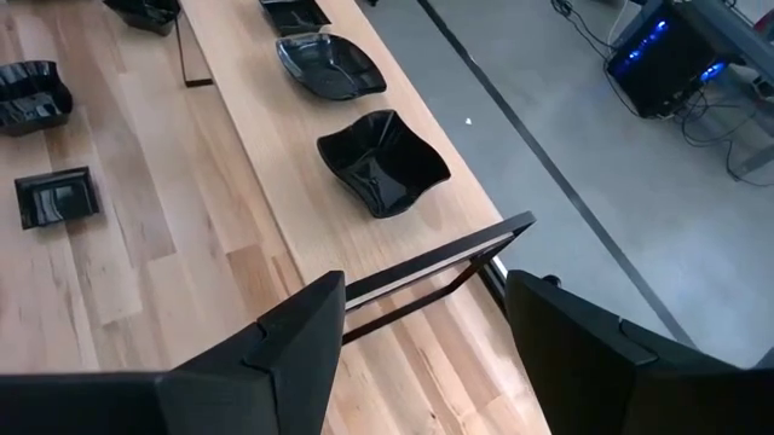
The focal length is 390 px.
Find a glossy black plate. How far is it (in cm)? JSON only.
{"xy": [380, 157], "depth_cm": 34.9}
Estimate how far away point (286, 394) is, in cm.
6.3
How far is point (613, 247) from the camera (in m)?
1.809
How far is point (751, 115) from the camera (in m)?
2.601
